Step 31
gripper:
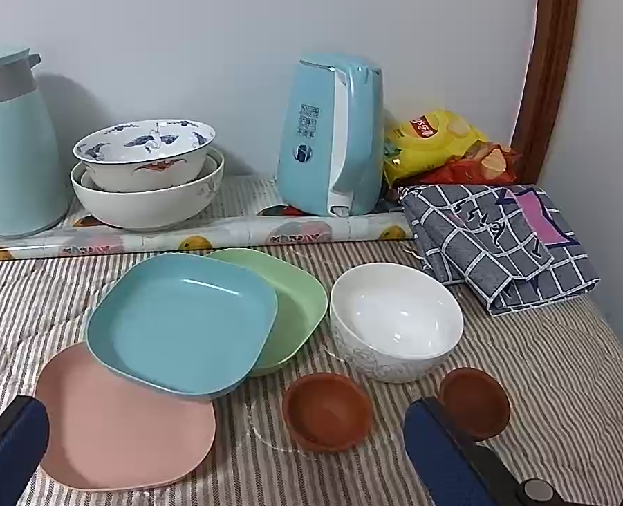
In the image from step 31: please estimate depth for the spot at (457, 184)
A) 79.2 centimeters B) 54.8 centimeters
B
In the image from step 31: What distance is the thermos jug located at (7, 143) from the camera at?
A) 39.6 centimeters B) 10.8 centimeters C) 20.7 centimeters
A
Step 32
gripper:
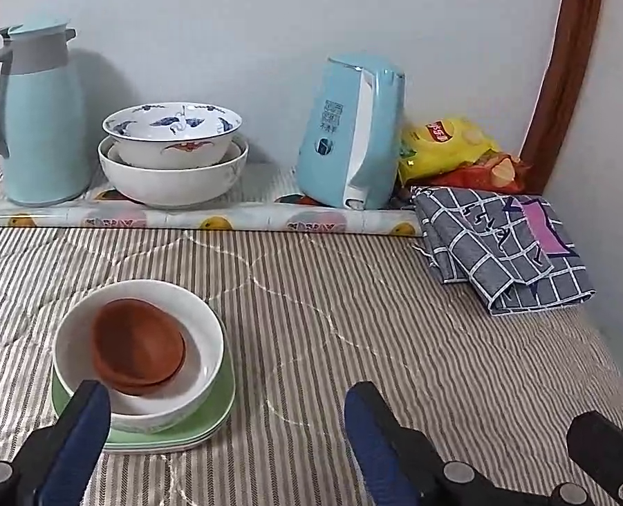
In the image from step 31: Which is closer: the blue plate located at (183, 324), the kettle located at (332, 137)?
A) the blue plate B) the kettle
A
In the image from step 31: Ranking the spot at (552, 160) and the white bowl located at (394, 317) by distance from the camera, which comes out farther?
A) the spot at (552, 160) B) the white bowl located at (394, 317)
A
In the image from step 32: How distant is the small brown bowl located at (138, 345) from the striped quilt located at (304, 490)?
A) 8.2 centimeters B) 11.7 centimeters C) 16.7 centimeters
C
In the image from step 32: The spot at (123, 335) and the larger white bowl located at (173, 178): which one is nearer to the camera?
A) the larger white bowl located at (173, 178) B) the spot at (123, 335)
B
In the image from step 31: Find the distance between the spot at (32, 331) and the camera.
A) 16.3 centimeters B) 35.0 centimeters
B
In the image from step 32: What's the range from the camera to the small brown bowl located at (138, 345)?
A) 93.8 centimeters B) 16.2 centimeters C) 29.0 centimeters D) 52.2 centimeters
C
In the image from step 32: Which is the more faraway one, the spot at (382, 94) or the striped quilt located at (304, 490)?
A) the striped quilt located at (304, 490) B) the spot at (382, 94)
B
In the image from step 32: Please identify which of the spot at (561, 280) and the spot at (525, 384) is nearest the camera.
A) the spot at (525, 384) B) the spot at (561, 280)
A
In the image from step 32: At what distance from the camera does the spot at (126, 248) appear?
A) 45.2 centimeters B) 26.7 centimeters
A
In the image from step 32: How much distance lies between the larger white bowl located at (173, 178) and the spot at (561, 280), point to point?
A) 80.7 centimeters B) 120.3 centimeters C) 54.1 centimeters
C
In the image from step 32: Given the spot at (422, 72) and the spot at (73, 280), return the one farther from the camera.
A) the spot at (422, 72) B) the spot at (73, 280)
A
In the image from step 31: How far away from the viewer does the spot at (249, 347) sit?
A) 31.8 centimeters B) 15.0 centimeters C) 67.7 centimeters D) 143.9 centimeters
A
